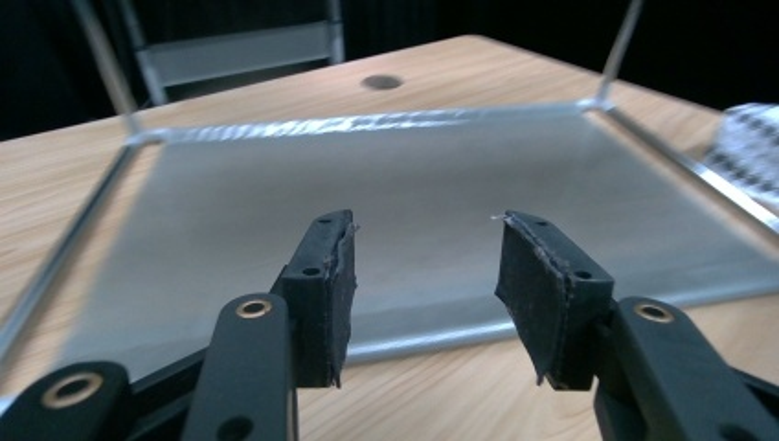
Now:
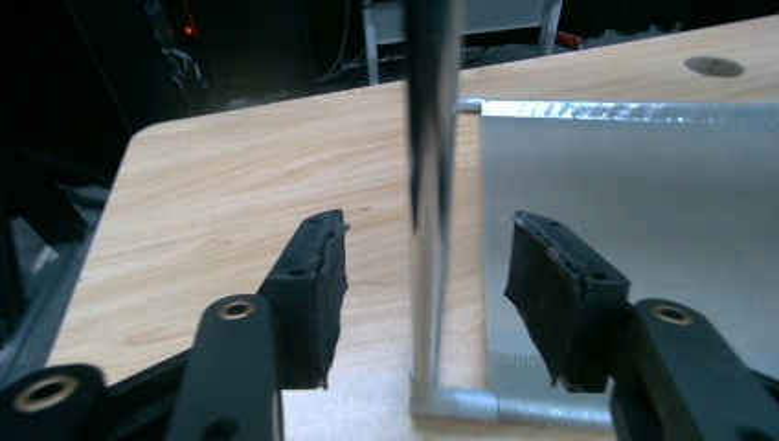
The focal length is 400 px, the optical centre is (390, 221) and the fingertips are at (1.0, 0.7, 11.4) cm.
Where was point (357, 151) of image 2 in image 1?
[18, 197]
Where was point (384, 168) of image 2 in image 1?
[45, 208]
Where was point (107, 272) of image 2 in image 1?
out of view
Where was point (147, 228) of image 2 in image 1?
out of view
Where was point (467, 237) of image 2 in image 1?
[95, 264]
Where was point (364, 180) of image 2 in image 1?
[17, 224]
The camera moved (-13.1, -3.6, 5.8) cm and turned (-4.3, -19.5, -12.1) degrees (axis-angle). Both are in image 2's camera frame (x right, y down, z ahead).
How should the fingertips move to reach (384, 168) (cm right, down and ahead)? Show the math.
In image 1: (45, 208)
Lens distortion: small
Corrected for the turn = (45, 208) rotated by (4.3, 19.5, 12.1) degrees = (242, 136)
Shift in x = 242 - 384 = -142 px
Pixels from centre = 242 - 390 = -148 px
Depth = (focal length · move right - pixels from centre · move ahead) / shift = (400 · (-13.1) - (-148) · 5.8) / (-142) = (-5240 - (-858.4)) / (-142) = -4381.6 / (-142) = 30.9 cm
Right of the camera = (x - centre x) · depth / focal length = (384 - 390) · 30.9 / 400 = -0.5 cm
Down from the camera = (y - centre y) · depth / focal length = (168 - 221) · 30.9 / 400 = -4.1 cm
Offset = (right, down, depth) - fingertips = (-0.5, -4.1, 30.9) - (1.0, 0.7, 11.4) = (-1.5, -4.8, 19.5) cm
Between the fingers? no
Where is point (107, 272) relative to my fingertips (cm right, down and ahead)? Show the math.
In image 1: out of view, so can't triangulate
Depth ≈ 23.8 cm
Right of the camera ≈ -17.0 cm
Down from the camera ≈ 3.1 cm
Offset = (right, down, depth) - fingertips = (-17.0, 3.1, 23.8) - (1.0, 0.7, 11.4) = (-18.0, 2.4, 12.4) cm
Between the fingers? no
